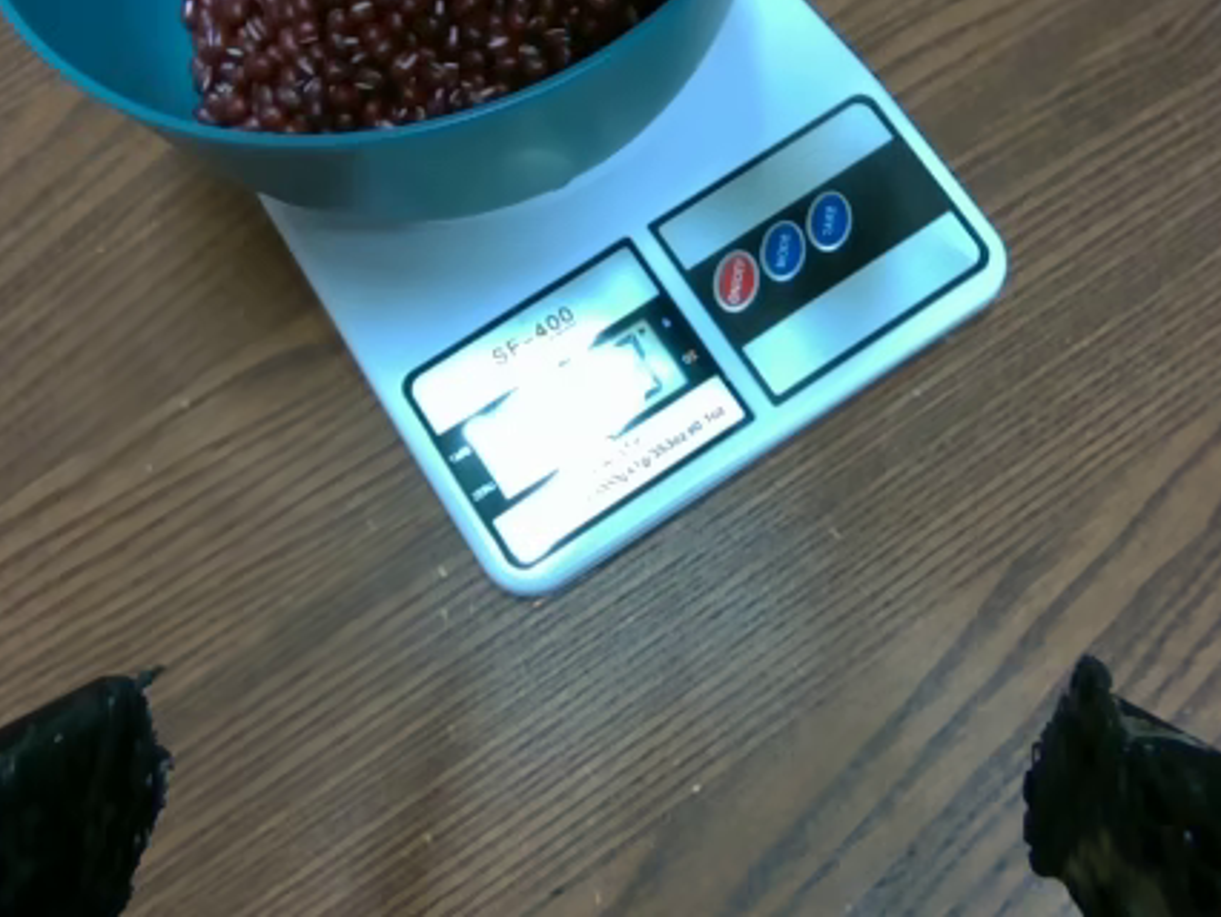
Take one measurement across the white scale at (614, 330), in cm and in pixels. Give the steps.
True span ≈ 15.2 cm
Opposite edges: (388, 411), (890, 95)
Span in the image = √((890 - 388)² + (411 - 95)²) = 593 px
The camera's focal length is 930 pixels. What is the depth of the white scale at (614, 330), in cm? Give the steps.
Distance = focal length × true span / span in the image = 930 × 15.2 / 593 = 23.8 cm
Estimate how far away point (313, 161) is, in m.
0.16
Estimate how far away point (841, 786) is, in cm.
21.3
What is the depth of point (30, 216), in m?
0.28
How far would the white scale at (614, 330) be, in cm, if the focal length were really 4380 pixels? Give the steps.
Distance = focal length × true span / span in the image = 4380 × 15.2 / 593 = 112.3 cm
